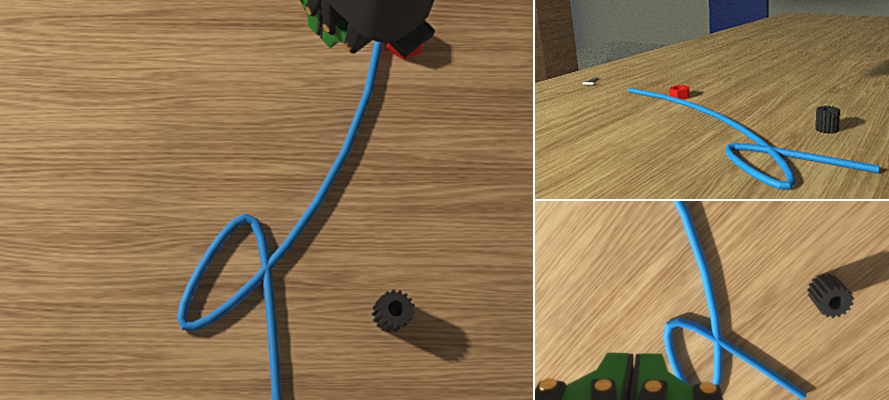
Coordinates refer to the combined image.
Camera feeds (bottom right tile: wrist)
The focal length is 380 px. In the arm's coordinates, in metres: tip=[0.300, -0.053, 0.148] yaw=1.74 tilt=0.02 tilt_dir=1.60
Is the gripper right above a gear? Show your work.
Gear: pixel (827, 291)
Spot straight below the gripper: (649, 231)
Gap right in the picture ≈ 0.124 m
Gap up in the picture ≈ -0.034 m
Picture right, in the arm's axes = (cos(yaw), sin(yaw)) = (cos(1.74), sin(1.74)) = (-0.168, 0.986)
Picture up, in the arm's axes = (-sin(yaw), cos(yaw)) = (-0.986, -0.168)
Move = gap right · picture right + gap up · picture up = 0.124 · (-0.168, 0.986) + (-0.034) · (-0.986, -0.168) = (0.013, 0.128) m
New position = tip + move = (0.300, -0.053) + (0.013, 0.128) = (0.313, 0.075) m
Distance to move = √(0.013² + 0.128²) = 0.129 m
Lined up (within 0.02 m)? 0.129 ≥ 0.02, so no
